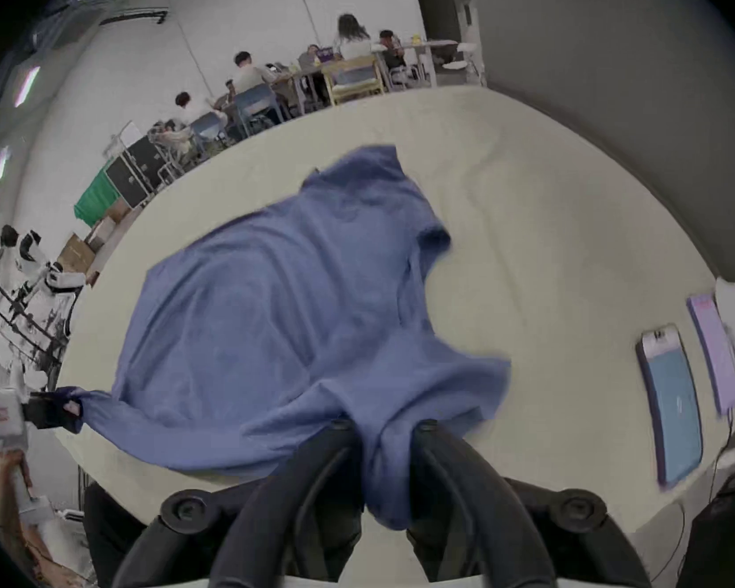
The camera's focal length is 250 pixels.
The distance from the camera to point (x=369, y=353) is 23cm.
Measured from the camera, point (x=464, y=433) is 16cm away.
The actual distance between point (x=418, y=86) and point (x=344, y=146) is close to 370cm.
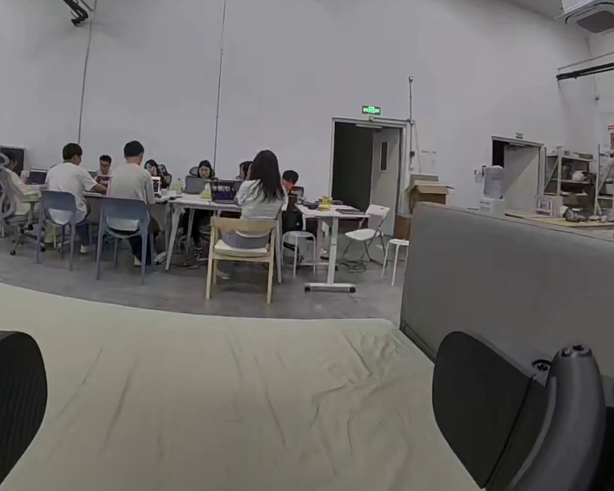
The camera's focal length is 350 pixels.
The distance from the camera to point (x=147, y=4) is 486cm.
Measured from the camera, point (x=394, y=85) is 617cm away.
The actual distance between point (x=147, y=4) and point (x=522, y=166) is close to 943cm.
